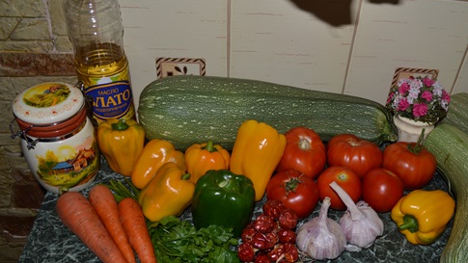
I want to know how far the carrot at (x=142, y=245) is from the camera. -> 941 mm.
is the bunch of carrots at (x=114, y=235) behind the surface at (x=461, y=80) depth-wise
Reply YES or NO. -> NO.
What's the camera depth reading for the long green zucchini at (x=253, y=100)? -> 1045 mm.
Distance, the long green zucchini at (x=253, y=100) to the surface at (x=346, y=8)? -> 181 mm.
